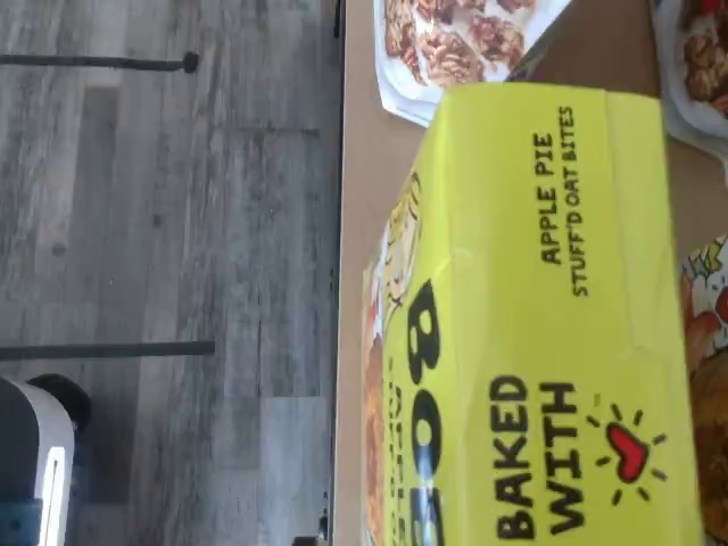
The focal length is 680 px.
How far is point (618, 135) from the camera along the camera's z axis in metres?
0.14

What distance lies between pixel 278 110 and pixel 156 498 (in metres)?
0.61

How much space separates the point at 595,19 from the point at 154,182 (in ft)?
2.77

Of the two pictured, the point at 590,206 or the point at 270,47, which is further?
the point at 270,47

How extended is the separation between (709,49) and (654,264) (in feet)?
0.62

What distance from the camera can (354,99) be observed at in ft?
1.01

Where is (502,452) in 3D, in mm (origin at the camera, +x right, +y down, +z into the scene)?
(23, 30, 124)

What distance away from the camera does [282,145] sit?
1.08m

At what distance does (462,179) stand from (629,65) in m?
0.23

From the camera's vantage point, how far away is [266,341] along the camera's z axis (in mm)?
997

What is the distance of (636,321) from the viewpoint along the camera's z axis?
13.2 cm

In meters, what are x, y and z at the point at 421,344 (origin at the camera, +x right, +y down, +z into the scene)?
(0.010, 0.013, 0.148)

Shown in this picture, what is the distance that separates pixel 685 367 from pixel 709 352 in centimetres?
11.7

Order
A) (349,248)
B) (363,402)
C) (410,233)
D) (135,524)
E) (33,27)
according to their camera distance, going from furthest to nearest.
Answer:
(33,27), (135,524), (349,248), (363,402), (410,233)

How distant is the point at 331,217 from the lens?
1054mm

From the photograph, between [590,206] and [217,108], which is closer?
[590,206]

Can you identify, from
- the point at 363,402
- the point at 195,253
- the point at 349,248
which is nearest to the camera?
the point at 363,402

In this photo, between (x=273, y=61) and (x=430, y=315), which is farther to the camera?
(x=273, y=61)

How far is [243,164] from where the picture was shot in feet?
3.50

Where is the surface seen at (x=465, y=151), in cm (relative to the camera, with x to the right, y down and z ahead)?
(1.9, -2.7, 14.0)

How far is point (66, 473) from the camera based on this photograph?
0.69 meters

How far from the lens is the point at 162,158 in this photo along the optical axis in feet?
3.48
